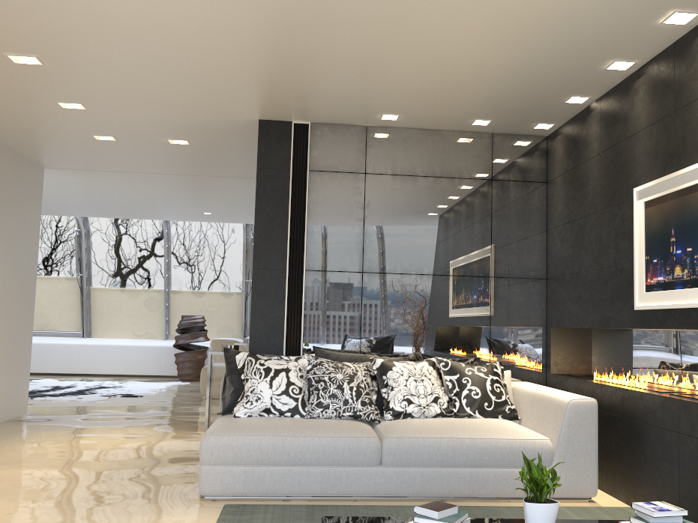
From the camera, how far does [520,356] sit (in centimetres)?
583

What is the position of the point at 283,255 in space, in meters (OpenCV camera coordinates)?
(-0.56, -0.05, 5.75)

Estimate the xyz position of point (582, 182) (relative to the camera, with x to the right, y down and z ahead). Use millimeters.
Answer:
(1850, -627, 5253)

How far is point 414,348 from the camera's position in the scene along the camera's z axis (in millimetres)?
5763

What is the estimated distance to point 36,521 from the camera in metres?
3.68

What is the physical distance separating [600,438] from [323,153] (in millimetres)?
3216

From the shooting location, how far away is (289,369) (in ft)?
16.1

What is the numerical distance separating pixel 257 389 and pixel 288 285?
119cm

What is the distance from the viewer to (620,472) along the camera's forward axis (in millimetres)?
4453

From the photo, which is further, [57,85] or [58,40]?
[57,85]

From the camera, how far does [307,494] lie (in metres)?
4.23

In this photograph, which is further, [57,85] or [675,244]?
[57,85]

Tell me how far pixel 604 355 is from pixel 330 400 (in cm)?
242

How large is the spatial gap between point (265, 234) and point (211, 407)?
5.07 feet

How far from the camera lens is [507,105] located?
17.2ft

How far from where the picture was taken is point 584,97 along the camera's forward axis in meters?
5.03

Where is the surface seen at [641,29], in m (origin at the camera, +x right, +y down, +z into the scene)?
(1.71, -1.36, 3.87)

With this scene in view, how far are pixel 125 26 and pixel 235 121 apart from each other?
1875 millimetres

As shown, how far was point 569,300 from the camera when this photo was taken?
5.41 m

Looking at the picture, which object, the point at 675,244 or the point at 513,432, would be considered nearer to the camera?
the point at 675,244

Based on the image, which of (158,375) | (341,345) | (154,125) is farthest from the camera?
(158,375)

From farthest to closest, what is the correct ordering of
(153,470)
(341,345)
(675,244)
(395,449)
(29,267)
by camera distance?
(29,267), (341,345), (153,470), (395,449), (675,244)

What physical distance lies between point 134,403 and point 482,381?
5561mm
